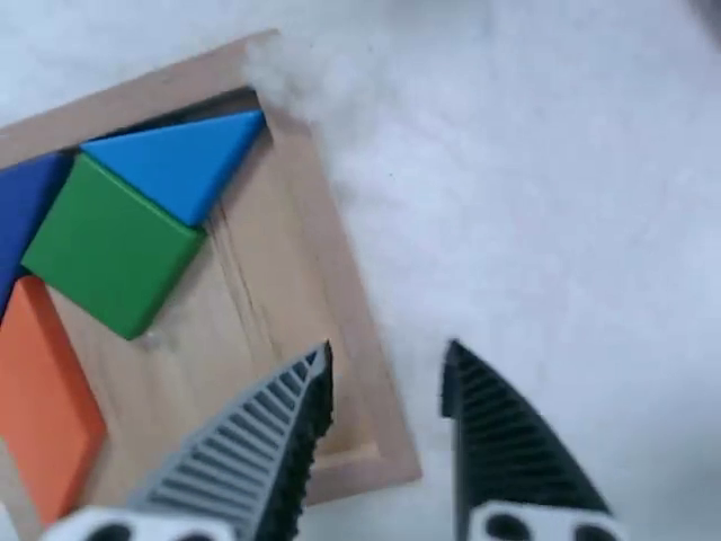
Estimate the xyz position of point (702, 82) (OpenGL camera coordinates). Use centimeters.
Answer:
(8.2, 4.5, -12.2)

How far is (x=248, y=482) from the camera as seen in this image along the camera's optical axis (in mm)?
85

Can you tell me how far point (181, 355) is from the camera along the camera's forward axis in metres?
0.144

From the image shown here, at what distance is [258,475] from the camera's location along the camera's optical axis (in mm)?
86

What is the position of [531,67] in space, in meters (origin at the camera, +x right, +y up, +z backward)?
(0.042, 0.050, -0.124)

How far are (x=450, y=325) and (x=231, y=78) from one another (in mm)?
86

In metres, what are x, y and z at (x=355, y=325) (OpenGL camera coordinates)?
(-0.001, -0.015, -0.138)

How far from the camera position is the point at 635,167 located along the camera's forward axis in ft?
0.415

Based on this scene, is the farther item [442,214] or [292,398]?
[442,214]

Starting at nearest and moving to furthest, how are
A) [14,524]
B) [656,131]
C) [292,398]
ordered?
[292,398], [656,131], [14,524]

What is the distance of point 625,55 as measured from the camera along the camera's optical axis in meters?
0.122

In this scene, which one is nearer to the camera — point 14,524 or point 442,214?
point 442,214

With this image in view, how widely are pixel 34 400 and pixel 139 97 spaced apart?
9.2 centimetres

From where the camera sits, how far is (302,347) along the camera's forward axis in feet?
0.460

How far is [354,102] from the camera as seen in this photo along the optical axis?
0.423 feet

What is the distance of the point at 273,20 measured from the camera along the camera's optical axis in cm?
12.7

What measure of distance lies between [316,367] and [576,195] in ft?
0.255

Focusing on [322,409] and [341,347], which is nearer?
[322,409]

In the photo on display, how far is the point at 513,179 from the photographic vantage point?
129mm

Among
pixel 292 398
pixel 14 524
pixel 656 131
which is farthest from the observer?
pixel 14 524

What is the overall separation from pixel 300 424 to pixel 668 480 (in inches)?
4.27

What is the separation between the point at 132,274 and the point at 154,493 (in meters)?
0.068

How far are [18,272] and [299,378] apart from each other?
0.288 feet
